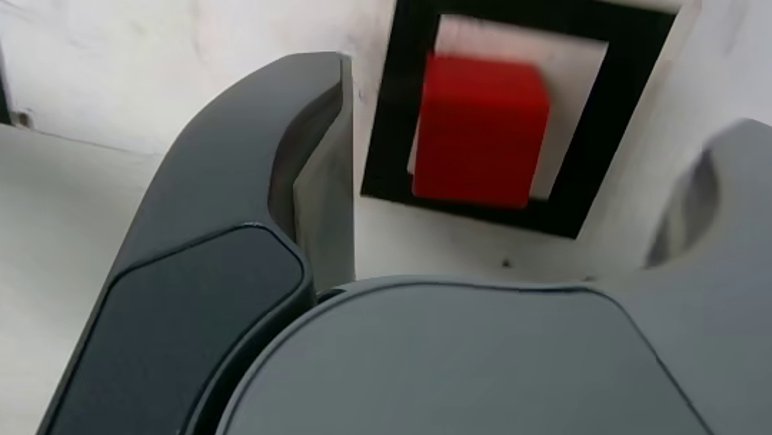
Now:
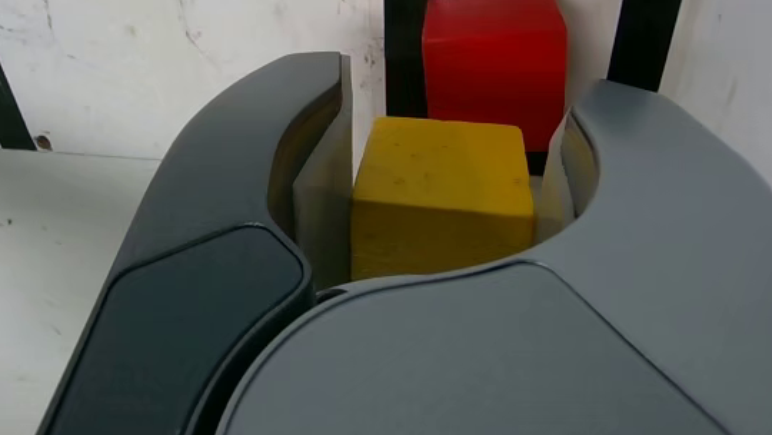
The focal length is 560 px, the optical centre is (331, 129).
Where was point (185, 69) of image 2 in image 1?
[185, 75]
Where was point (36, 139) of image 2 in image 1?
[16, 115]
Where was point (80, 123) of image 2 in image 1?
[67, 108]
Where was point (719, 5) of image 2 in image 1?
[671, 105]
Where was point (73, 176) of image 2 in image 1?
[47, 157]
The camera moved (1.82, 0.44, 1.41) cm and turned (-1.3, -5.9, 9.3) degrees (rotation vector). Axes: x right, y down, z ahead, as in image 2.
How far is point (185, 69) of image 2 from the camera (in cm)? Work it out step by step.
Match in image 1: (185, 75)
Lens distortion: small
With the camera's turn undone = (185, 75) rotated by (1.3, 5.9, -9.3) degrees = (237, 83)
Disparity in x = 237 - 185 = 52 px
Pixels from centre = 237 - 331 = -94 px
Depth = (focal length * move right - pixels from centre * move ahead) / disparity = (560 * 1.82 - (-94) * 1.41) / 52 = (1019.2 - (-132.54)) / 52 = 1151.74 / 52 = 22.1 cm
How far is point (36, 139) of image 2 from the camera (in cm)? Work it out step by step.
Match in image 1: (16, 115)
Lens distortion: small
With the camera's turn undone = (16, 115) rotated by (1.3, 5.9, -9.3) degrees = (89, 147)
Disparity in x = 89 - 36 = 53 px
Pixels from centre = 89 - 331 = -242 px
Depth = (focal length * move right - pixels from centre * move ahead) / disparity = (560 * 1.82 - (-242) * 1.41) / 53 = (1019.2 - (-341.22)) / 53 = 1360.42 / 53 = 25.7 cm
